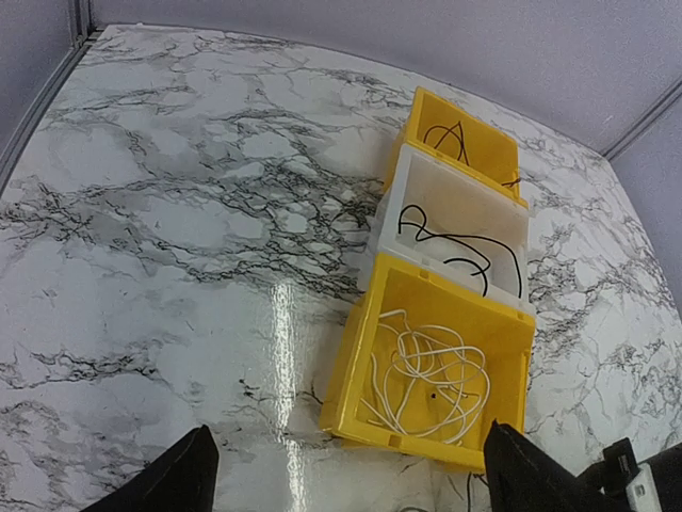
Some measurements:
Prompt: How far off is the white translucent bin at pixel (458,205) from the hand's fingertips?
Response: The fingertips are 28.3 cm from the white translucent bin at pixel (458,205).

Prompt: Which way is the yellow plastic bin at pixel (488,325) from the fingertips, left or right, and how far?
Response: It's 10.8 cm right.

Prompt: How far does the hand have to reach forward to get level with the yellow plastic bin at pixel (488,325)?
Response: The yellow plastic bin at pixel (488,325): 15.6 cm.

